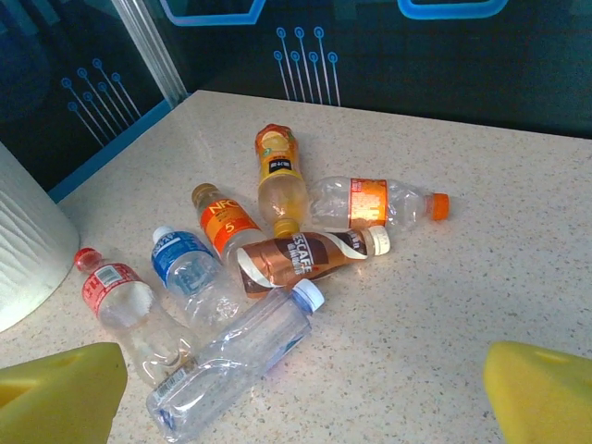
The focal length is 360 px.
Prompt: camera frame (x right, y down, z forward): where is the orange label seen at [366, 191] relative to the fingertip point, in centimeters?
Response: (7.6, -7.2, 31.0)

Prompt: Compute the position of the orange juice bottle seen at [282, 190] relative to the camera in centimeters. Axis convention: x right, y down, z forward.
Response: (-1.8, -4.3, 43.8)

